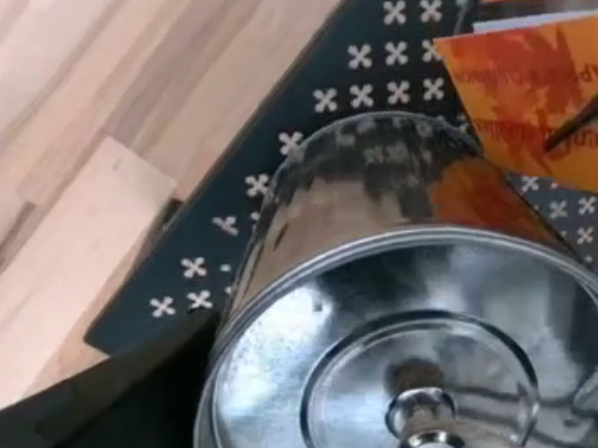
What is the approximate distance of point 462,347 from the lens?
85 mm

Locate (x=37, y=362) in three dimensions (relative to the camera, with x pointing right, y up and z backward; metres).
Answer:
(-0.144, -0.078, -0.320)

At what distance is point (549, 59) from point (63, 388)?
0.308 feet

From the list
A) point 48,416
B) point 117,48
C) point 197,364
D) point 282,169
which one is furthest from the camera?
point 117,48

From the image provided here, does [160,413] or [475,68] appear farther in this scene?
[475,68]

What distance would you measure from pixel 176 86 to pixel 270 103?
0.464 ft

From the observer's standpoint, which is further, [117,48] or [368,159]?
[117,48]

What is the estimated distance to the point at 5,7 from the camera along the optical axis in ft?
0.889

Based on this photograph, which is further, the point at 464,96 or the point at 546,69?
the point at 464,96

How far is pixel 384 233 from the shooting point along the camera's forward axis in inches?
3.07

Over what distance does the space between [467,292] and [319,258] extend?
25mm

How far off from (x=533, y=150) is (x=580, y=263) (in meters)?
0.046

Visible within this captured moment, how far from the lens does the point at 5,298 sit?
1.013 feet

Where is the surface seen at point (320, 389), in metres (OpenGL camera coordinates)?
(0.004, -0.027, -0.087)

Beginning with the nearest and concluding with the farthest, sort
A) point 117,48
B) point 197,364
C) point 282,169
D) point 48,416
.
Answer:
point 48,416
point 197,364
point 282,169
point 117,48

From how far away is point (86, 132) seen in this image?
0.950 ft

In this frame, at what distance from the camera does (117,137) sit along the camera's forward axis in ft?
0.957

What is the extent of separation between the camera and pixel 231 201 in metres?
0.167

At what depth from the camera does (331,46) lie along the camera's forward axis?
0.519 ft

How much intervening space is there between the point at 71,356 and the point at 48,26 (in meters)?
0.174

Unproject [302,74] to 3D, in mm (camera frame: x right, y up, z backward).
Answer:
(2, 43, -160)

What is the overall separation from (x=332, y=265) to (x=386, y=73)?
10.1 cm

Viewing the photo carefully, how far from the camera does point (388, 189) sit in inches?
3.81
